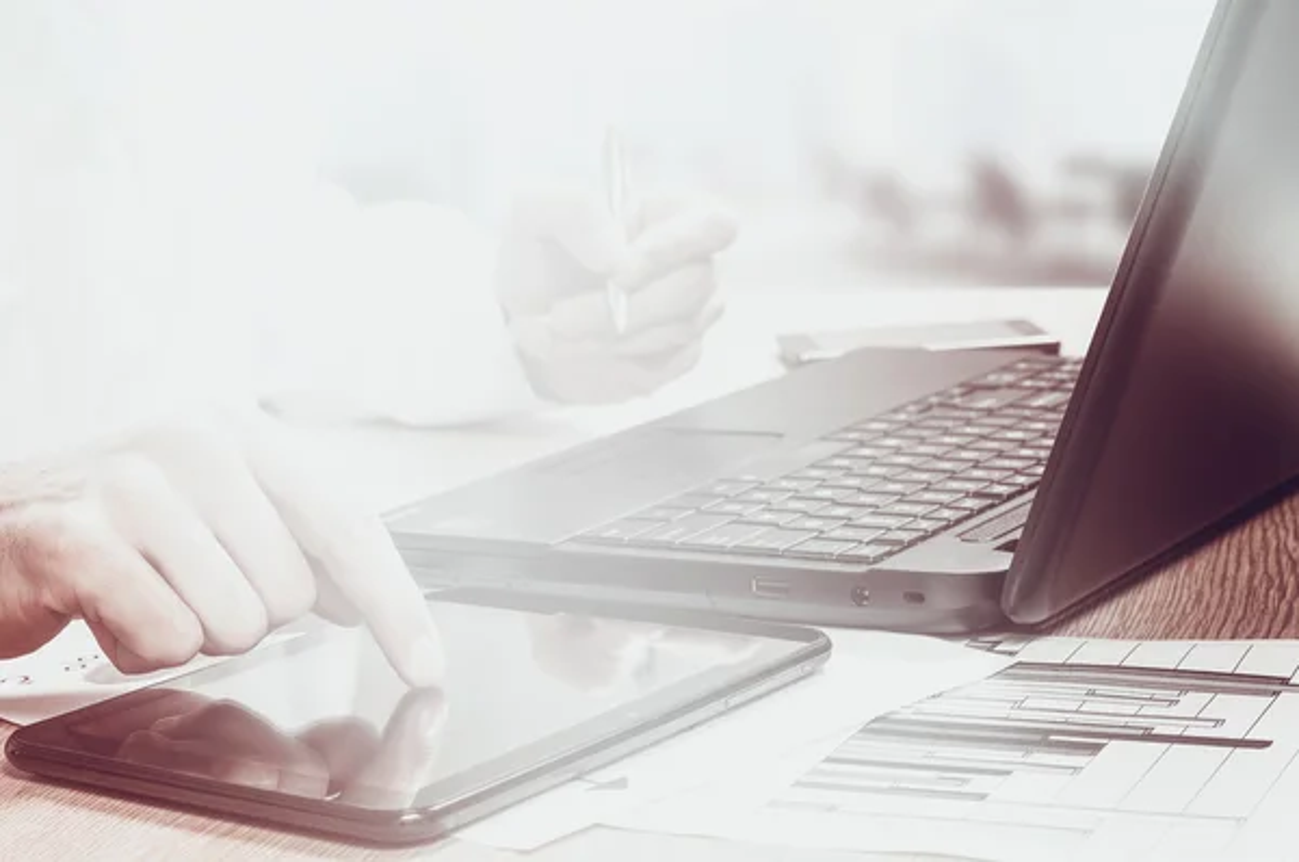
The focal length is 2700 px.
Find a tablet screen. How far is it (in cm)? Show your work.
Location: (416, 733)
Opposite edges: (72, 746), (799, 648)
Size in pixels = √((799 − 72)² + (746 − 648)²) = 734 px
True size ≈ 24.8 cm
Distance = focal length × true size / size in pixels = 2700 × 24.8 / 734 = 91.2 cm
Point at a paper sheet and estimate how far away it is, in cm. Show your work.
Location: (750, 733)
Opposite edges: (460, 837), (1005, 659)
Size in pixels = √((1005 − 460)² + (837 − 659)²) = 573 px
True size ≈ 19.0 cm
Distance = focal length × true size / size in pixels = 2700 × 19.0 / 573 = 89.5 cm
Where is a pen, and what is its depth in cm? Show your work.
Location: (620, 217)
Opposite edges: (615, 128), (620, 334)
Size in pixels = √((620 − 615)² + (334 − 128)²) = 206 px
True size ≈ 12.3 cm
Distance = focal length × true size / size in pixels = 2700 × 12.3 / 206 = 161.2 cm
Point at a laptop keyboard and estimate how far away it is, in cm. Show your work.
Location: (877, 479)
Opposite edges: (574, 540), (1064, 410)
Size in pixels = √((1064 − 574)² + (540 − 410)²) = 507 px
True size ≈ 20.6 cm
Distance = focal length × true size / size in pixels = 2700 × 20.6 / 507 = 109.7 cm
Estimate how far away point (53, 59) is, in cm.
180.2
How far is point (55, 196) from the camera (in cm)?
178.1
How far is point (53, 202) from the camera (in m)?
1.78
